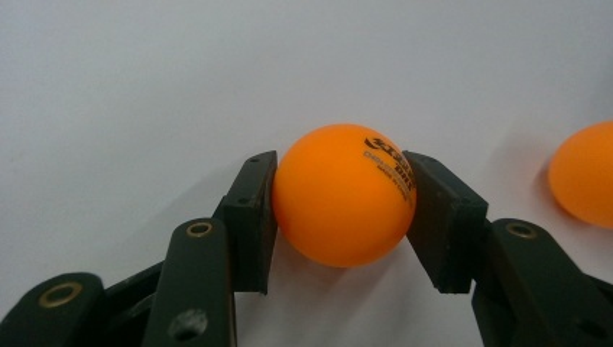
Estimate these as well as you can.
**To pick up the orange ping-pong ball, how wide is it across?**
34 millimetres

